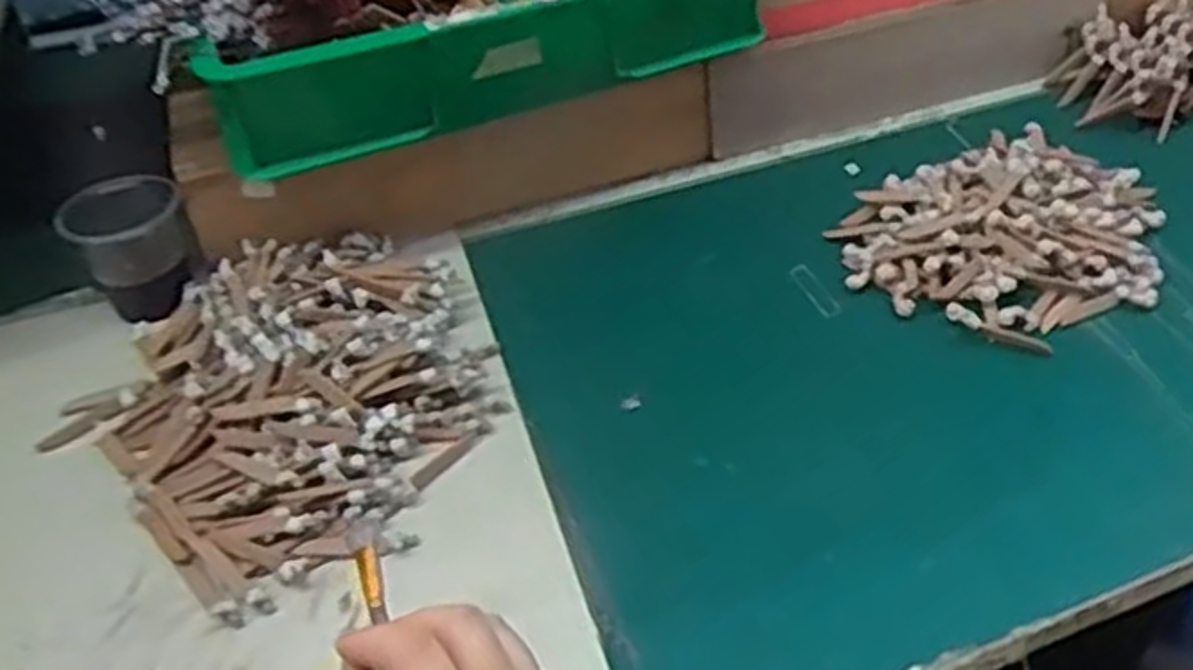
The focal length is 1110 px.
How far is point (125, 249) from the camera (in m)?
0.674
